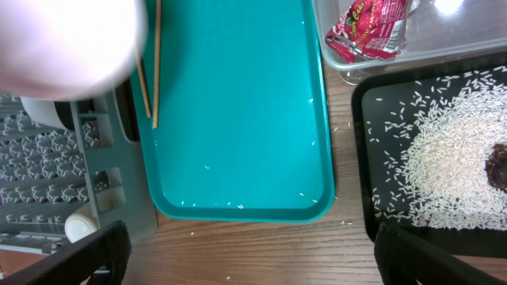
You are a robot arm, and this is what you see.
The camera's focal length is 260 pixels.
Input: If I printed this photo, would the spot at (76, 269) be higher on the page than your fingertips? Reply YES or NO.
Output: NO
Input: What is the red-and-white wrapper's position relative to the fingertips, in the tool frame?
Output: 96 mm right / 63 mm up / 161 mm forward
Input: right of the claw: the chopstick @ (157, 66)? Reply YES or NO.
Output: NO
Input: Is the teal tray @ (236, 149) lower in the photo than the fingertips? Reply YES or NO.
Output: NO
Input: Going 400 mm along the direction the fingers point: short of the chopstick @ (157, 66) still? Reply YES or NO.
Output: NO
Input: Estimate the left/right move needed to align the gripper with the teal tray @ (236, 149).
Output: 23 mm left
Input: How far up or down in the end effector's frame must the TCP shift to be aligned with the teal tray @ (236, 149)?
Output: 94 mm down
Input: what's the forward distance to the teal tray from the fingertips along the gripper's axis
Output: around 263 mm
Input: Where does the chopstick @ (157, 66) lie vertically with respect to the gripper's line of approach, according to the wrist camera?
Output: 11 mm up
